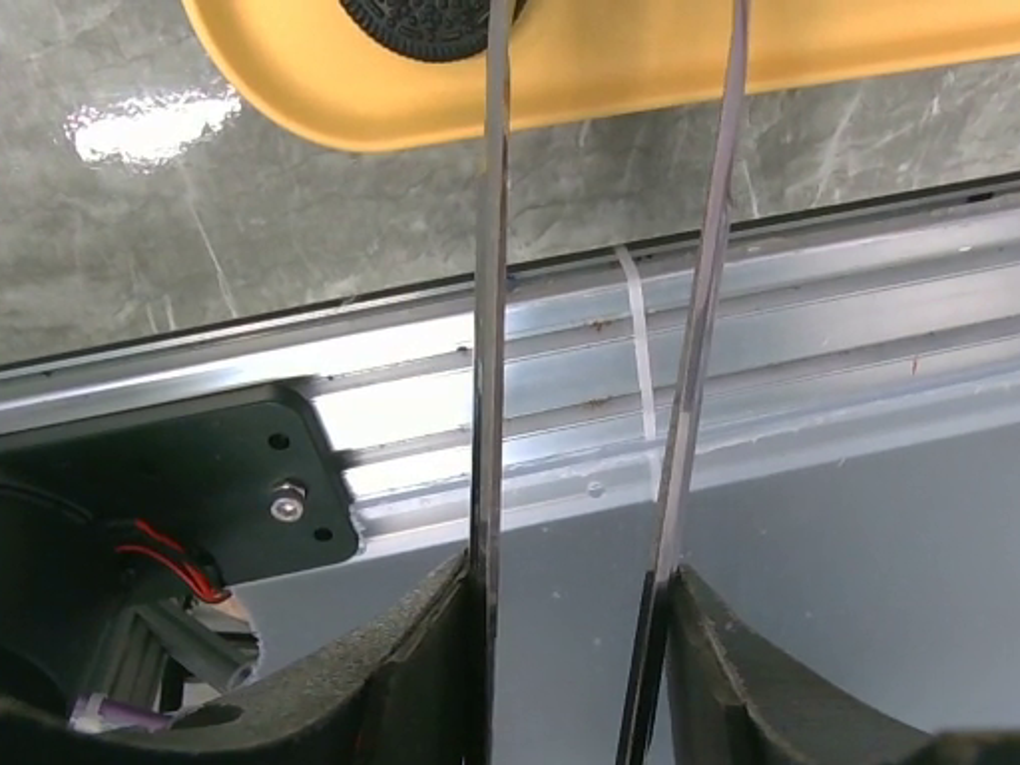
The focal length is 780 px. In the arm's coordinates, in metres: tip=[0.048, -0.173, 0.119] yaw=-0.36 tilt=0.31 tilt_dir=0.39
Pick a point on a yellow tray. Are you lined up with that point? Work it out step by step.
Yellow tray: pixel (592, 58)
Going straight down, the gripper lands at: (503, 316)
Gap right in the picture ~ 0.027 m
Gap up in the picture ~ 0.070 m
Picture right, in the arm's axes = (cos(yaw), sin(yaw)) = (cos(-0.36), sin(-0.36)) = (0.936, -0.352)
Picture up, in the arm's axes = (-sin(yaw), cos(yaw)) = (0.352, 0.936)
Move = gap right * picture right + gap up * picture up = 0.027 * (0.936, -0.352) + 0.070 * (0.352, 0.936) = (0.050, 0.056) m
Target = tip + move = (0.048, -0.173) + (0.050, 0.056) = (0.098, -0.117) m
Distance to move = sqrt(0.050**2 + 0.056**2) = 0.075 m
Lined up (within 0.02 m)? 0.075 >= 0.02, so no
